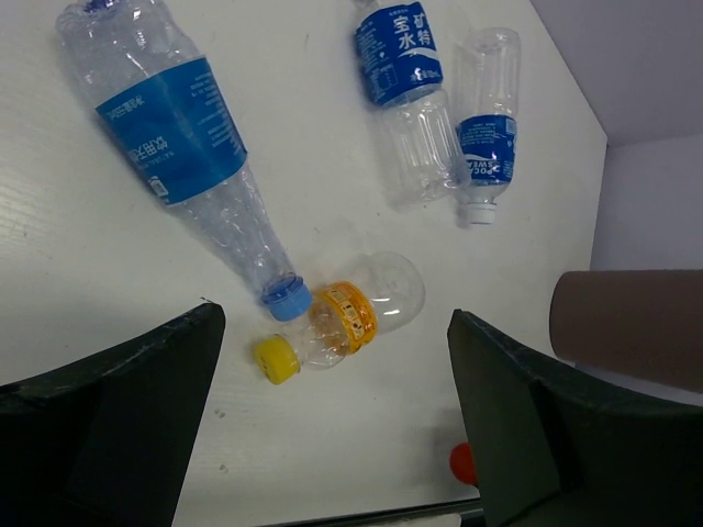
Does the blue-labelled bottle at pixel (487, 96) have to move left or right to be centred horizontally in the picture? left
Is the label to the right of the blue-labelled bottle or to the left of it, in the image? left
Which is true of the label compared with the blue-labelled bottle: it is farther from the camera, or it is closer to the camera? closer
